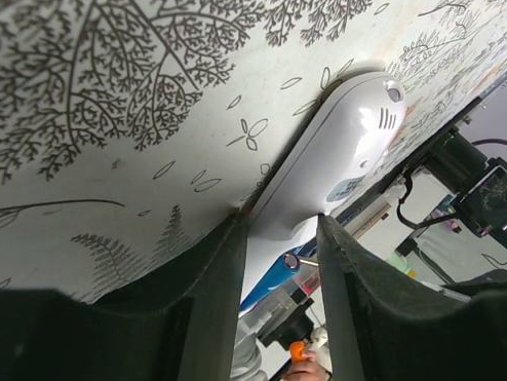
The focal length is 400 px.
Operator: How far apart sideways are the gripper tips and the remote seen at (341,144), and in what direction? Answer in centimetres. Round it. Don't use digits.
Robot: Two centimetres right
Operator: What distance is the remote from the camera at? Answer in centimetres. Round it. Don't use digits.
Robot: Thirteen centimetres
